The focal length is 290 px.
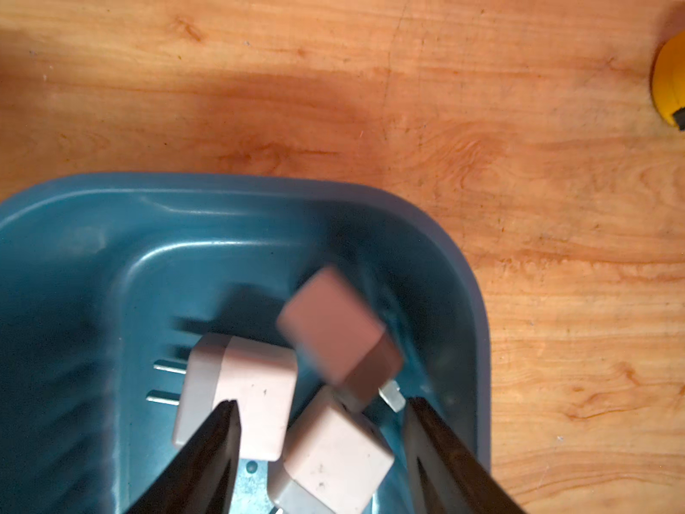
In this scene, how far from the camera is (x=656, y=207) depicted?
19.4 centimetres

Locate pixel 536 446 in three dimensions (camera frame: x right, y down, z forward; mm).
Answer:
(112, 103, 179)

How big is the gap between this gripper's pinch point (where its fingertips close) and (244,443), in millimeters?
48

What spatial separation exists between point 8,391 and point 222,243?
0.287ft

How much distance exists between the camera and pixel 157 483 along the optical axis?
61mm

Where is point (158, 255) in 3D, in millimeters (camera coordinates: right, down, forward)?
(-90, -1, 133)

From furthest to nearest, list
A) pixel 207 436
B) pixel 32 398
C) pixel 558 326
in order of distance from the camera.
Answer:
pixel 558 326, pixel 32 398, pixel 207 436

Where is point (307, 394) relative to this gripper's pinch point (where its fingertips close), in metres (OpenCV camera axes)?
(-0.012, 0.017, 0.053)

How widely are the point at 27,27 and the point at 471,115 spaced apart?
23.1cm

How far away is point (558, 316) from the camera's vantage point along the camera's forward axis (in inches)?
7.12

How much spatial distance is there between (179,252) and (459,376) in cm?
13.0

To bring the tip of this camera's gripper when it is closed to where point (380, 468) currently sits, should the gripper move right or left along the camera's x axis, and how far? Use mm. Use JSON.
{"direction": "right", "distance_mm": 23}

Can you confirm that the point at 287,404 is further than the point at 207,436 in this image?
Yes

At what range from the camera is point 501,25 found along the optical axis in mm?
172

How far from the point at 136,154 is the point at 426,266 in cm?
14.4

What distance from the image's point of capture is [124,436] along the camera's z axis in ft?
0.436

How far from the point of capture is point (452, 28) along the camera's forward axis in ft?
0.546

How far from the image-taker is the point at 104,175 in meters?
0.075

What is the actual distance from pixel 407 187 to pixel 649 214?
157 millimetres

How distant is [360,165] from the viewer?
15.5cm

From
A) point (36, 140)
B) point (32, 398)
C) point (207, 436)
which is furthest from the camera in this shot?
point (36, 140)

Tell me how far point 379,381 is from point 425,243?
0.056m

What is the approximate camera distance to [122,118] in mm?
133

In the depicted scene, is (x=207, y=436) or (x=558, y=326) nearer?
(x=207, y=436)

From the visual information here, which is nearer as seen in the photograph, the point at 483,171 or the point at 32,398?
the point at 32,398

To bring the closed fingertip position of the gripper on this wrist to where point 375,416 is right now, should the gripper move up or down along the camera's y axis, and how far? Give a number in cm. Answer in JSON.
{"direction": "down", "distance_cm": 2.7}

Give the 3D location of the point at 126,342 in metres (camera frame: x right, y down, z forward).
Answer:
(-0.104, 0.038, 0.132)
